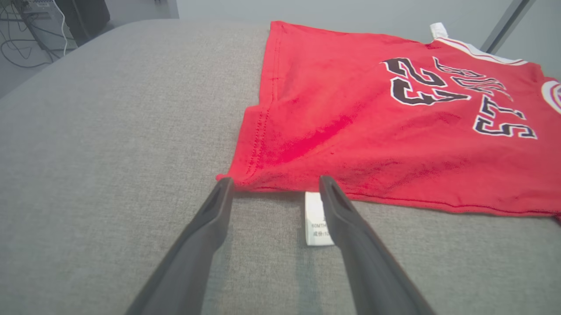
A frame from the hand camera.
Estimate the camera's range to the garment located at x=394, y=122. A rough figure will do. Don't use digits.
One hundred seventy-six millimetres.
The garment located at x=394, y=122 is how far from the spot at x=324, y=103? A rough figure will do. Don't use digits.
Fifty-nine millimetres.
How far is the spot at x=310, y=100 from where the picture was taken? A rough figure will do. Don't use digits.
One hundred eighty-nine millimetres.
Depth reading at the spot at x=324, y=103? A rough figure will do. Don't use digits.
One hundred ninety millimetres.
